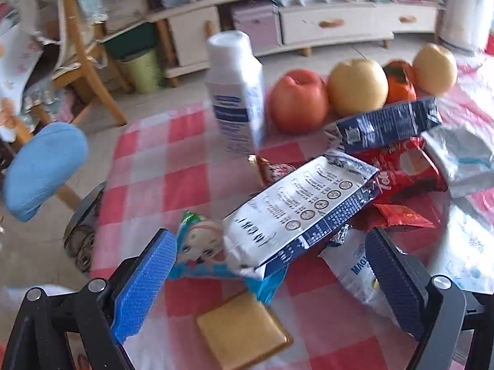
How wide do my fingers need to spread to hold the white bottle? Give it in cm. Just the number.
5.7
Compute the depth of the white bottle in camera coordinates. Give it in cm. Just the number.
23.7
